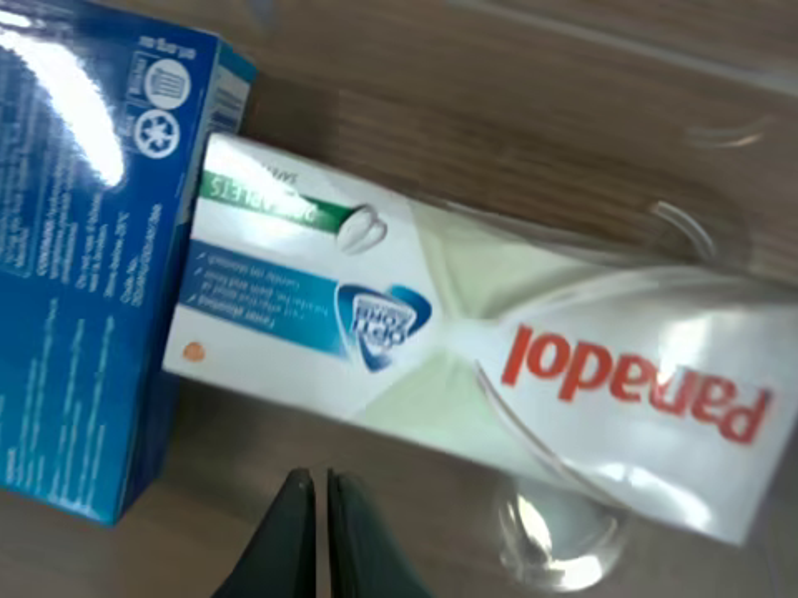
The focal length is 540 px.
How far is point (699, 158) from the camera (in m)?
0.120
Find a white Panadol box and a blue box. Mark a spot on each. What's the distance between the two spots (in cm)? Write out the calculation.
White Panadol box: pixel (596, 367), depth ≈ 9.9 cm
Blue box: pixel (30, 110), depth ≈ 10.4 cm
Difference in the image plane ≈ 11.8 cm
Depth difference = 10.4 − 9.9 = 0.5 cm
Distance = √(difference in the image plane² + depth difference²) = √(11.8² + 0.5²) = 11.8 cm
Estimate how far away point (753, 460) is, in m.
0.098
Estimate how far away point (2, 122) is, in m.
0.106
